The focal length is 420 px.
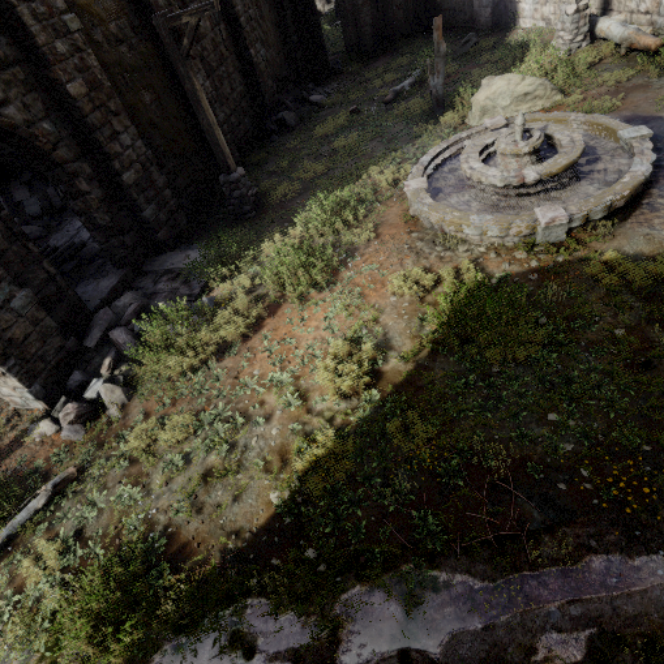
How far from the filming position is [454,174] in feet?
29.0

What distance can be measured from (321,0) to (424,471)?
1812 inches

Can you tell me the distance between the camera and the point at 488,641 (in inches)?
152

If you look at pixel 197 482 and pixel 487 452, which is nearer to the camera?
pixel 487 452

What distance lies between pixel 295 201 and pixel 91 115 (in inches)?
201

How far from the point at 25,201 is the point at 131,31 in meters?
8.60

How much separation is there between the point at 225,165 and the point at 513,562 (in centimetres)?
1031

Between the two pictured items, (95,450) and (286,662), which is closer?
(286,662)

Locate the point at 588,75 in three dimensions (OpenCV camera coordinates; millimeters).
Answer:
(6584, -6635, 11211)

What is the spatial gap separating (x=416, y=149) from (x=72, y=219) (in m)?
12.0

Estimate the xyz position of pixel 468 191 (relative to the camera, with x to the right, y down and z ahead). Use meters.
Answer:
(2.63, -2.74, 8.29)

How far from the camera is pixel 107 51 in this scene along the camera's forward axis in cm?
964

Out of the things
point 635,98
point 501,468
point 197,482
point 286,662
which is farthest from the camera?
point 635,98

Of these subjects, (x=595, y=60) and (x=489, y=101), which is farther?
(x=595, y=60)

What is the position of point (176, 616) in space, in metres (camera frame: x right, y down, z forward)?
(-1.79, 3.25, 4.68)

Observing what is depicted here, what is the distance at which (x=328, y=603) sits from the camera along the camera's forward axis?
4.39m

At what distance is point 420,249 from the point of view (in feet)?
26.3

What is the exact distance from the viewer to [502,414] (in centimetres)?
535

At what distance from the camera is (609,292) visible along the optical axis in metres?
6.16

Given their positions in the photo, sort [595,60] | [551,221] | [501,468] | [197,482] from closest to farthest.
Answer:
[501,468] < [197,482] < [551,221] < [595,60]

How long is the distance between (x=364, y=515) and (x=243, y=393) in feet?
9.07

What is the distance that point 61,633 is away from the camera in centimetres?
493

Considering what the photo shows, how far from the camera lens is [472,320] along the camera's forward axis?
21.2 ft
